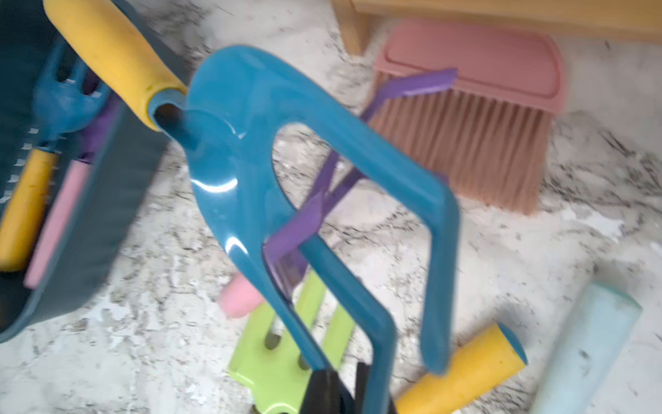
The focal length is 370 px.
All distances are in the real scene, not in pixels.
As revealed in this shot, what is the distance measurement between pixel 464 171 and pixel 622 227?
0.306ft

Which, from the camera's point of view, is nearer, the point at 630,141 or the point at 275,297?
the point at 275,297

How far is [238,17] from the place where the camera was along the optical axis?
11.76 inches

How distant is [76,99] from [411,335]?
318mm

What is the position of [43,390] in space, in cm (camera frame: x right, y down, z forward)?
(-24.2, 14.3, 32.7)

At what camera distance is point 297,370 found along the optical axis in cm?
25.4

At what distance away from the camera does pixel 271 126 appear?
0.087m

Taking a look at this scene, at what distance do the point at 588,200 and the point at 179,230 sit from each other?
11.28 inches

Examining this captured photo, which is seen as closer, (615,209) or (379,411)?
(379,411)

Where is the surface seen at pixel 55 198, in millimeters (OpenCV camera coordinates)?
(-242, -8, 330)

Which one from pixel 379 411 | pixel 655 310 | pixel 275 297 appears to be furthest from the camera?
pixel 655 310

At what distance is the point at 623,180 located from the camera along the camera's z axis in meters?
0.217

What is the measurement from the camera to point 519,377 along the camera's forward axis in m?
0.229

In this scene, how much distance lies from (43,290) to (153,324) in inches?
3.13

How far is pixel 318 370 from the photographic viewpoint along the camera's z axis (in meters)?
0.089

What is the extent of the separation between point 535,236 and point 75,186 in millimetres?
343

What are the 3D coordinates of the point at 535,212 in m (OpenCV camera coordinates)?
(0.124, 0.002, 0.226)

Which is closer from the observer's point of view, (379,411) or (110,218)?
(379,411)

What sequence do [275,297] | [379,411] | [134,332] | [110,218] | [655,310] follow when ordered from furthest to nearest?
[134,332] → [110,218] → [655,310] → [275,297] → [379,411]

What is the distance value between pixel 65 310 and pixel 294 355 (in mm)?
179

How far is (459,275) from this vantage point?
0.787ft

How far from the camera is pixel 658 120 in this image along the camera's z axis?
0.699 feet

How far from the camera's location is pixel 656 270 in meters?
0.211
